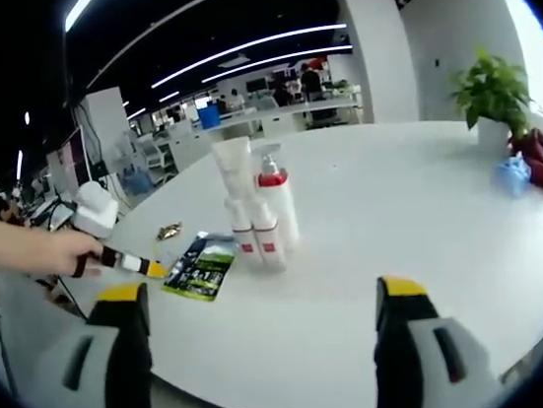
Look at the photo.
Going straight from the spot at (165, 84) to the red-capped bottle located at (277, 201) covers 5872 millimeters.
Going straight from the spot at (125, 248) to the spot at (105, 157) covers 4249 millimeters.
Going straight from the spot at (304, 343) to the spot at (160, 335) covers 191 millimeters.
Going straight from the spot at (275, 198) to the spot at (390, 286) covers 204 millimeters.
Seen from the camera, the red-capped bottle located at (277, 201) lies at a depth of 275 millimeters.
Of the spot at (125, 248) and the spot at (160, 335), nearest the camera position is the spot at (160, 335).
